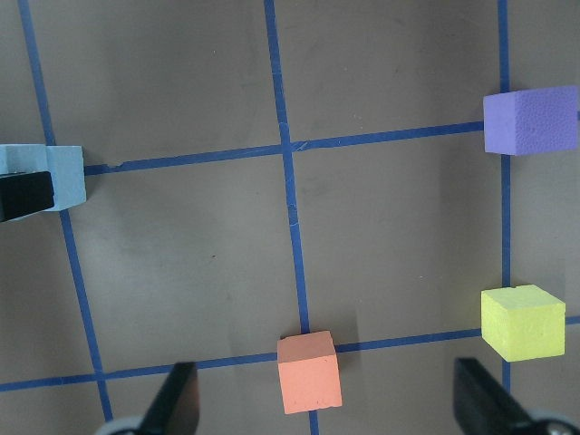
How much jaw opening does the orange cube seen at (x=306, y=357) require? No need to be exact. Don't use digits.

sixty-one millimetres

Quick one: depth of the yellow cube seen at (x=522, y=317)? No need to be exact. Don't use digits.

four hundred thirty-three millimetres

